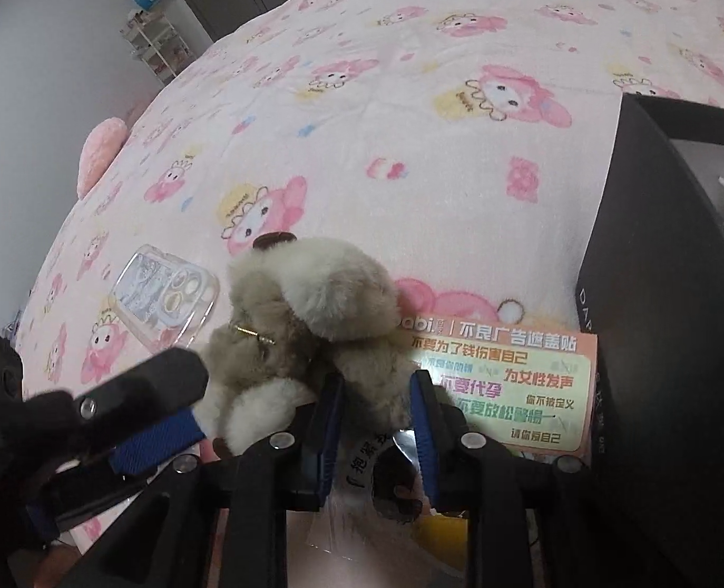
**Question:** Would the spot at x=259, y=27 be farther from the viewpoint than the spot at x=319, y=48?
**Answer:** yes

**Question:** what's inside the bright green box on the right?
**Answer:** the box is black, not green

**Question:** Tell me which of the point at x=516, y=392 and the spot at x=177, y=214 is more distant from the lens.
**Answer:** The spot at x=177, y=214 is further away.

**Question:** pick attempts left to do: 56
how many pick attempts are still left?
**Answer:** there are 56 pick attempts left.

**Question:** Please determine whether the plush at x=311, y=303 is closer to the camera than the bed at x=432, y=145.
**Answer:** yes

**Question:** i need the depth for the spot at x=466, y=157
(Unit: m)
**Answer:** I'd estimate 0.177 metres.

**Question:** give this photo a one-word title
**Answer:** bedspread

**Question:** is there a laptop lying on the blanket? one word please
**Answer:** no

